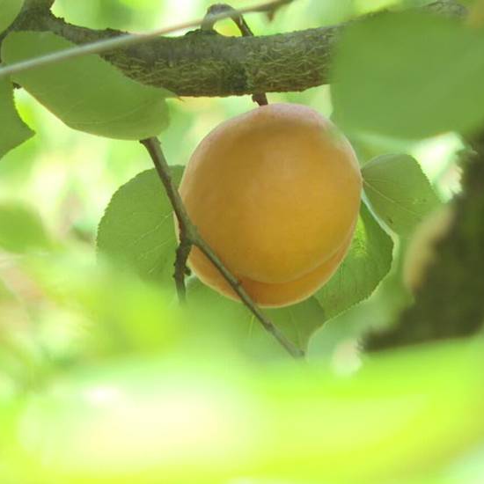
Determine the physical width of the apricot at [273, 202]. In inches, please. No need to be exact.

about 2 in

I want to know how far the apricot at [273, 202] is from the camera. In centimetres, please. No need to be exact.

about 37 cm

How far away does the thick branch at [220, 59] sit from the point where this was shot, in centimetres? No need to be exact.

about 41 cm

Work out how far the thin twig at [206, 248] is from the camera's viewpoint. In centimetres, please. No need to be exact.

about 38 cm

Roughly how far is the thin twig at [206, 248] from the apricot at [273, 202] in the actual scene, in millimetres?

about 20 mm

